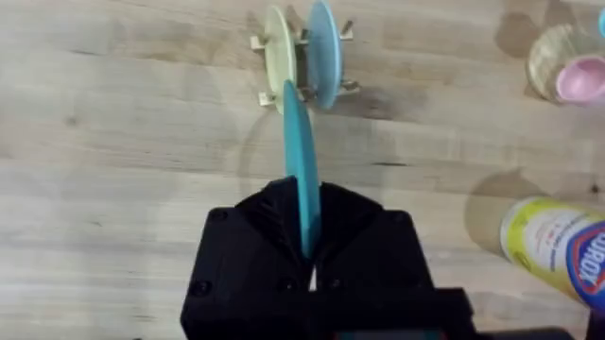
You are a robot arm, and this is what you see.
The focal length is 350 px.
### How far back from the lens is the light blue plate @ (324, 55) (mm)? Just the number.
368

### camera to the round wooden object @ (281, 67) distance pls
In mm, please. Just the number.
372

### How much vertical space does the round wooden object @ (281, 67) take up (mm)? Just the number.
116

